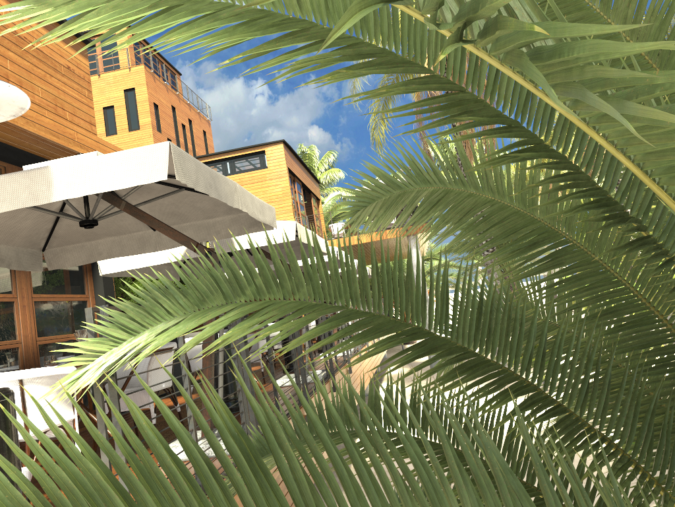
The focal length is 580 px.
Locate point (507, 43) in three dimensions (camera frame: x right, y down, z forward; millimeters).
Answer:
(143, -167, 491)

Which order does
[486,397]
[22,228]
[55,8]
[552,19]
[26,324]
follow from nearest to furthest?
[55,8] < [552,19] < [486,397] < [22,228] < [26,324]

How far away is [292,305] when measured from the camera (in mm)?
1838

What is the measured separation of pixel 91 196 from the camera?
16.3 feet

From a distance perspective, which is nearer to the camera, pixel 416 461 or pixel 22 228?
pixel 416 461

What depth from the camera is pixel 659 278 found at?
187 centimetres

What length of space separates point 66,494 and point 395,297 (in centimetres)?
114

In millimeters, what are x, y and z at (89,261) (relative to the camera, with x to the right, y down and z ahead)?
(-2433, 184, 5729)

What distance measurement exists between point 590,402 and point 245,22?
135 cm

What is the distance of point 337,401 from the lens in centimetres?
250

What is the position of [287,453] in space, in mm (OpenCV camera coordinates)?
(-79, 336, 932)

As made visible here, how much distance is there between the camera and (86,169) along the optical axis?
3214mm

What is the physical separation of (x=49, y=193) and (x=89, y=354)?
4.66 feet

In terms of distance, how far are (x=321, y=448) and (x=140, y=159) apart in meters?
1.86

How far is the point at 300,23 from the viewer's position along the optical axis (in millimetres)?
1445

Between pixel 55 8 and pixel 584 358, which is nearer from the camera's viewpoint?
pixel 55 8

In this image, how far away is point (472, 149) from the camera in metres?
2.50

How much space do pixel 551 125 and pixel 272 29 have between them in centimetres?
71

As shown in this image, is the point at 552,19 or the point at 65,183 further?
the point at 65,183

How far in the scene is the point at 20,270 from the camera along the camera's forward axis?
5905mm

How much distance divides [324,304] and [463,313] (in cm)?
43

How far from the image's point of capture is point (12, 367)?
5.59 m

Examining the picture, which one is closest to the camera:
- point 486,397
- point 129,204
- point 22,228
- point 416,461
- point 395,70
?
point 416,461
